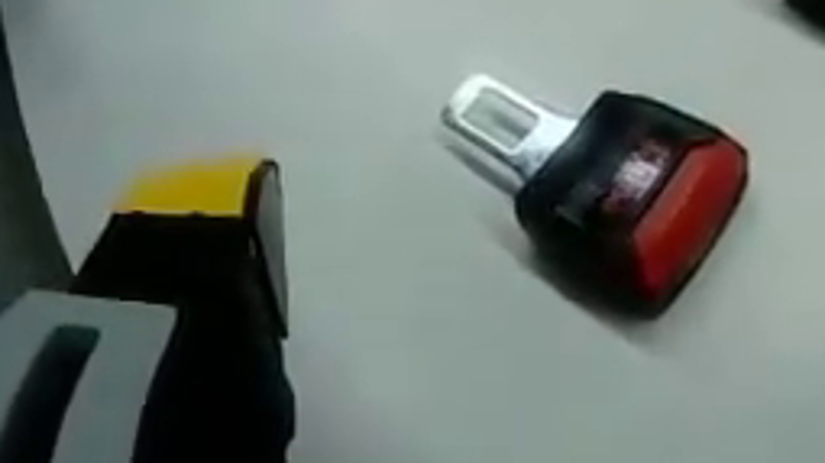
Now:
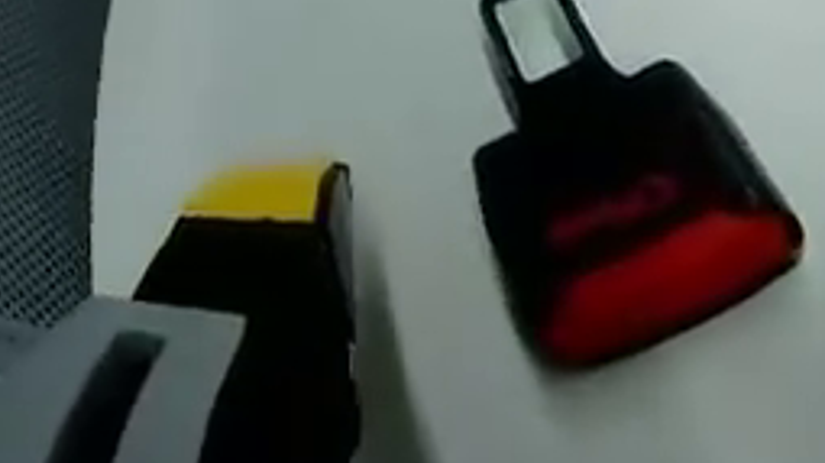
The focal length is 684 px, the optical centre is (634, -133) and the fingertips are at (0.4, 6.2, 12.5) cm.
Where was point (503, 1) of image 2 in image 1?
[459, 109]
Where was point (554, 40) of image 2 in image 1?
[513, 119]
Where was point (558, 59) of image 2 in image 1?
[523, 131]
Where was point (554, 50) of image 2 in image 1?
[517, 126]
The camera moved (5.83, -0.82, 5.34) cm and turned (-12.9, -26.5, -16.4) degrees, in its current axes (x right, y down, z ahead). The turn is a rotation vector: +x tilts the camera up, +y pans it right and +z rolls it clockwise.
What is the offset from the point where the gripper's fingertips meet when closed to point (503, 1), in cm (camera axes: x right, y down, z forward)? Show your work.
Match in image 1: (459, 109)
Lens distortion: large, but it mostly cancels out here
With the camera's turn undone = (459, 109) rotated by (12.9, 26.5, 16.4) degrees = (743, -69)
Shift in x = 743 − 503 = 240 px
Pixels from centre = 743 − 634 = 109 px
Depth = (focal length × move right − pixels from centre × move ahead) / shift = (684 × 5.83 − 109 × 5.34) / 240 = (3987.72 − 582.06) / 240 = 3405.66 / 240 = 14.2 cm
Right of the camera = (x − centre x) × depth / focal length = (503 − 634) × 14.2 / 684 = -2.7 cm
Down from the camera = (y − centre y) × depth / focal length = (1 − (-133)) × 14.2 / 684 = 2.8 cm
From the fingertips = (right, down, depth) − fingertips = (-2.7, 2.8, 14.2) − (0.4, 6.2, 12.5) = (-3.1, -3.4, 1.7) cm
Between the fingers? no
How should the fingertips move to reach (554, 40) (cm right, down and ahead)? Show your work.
Match in image 1: (513, 119)
Lens distortion: large, but it mostly cancels out here
With the camera's turn undone = (513, 119) rotated by (12.9, 26.5, 16.4) degrees = (788, -41)
Shift in x = 788 − 554 = 234 px
Pixels from centre = 788 − 634 = 154 px
Depth = (focal length × move right − pixels from centre × move ahead) / shift = (684 × 5.83 − 154 × 5.34) / 234 = (3987.72 − 822.36) / 234 = 3165.36 / 234 = 13.5 cm
Right of the camera = (x − centre x) × depth / focal length = (554 − 634) × 13.5 / 684 = -1.6 cm
Down from the camera = (y − centre y) × depth / focal length = (40 − (-133)) × 13.5 / 684 = 3.4 cm
From the fingertips = (right, down, depth) − fingertips = (-1.6, 3.4, 13.5) − (0.4, 6.2, 12.5) = (-2.0, -2.8, 1.0) cm
Between the fingers? no
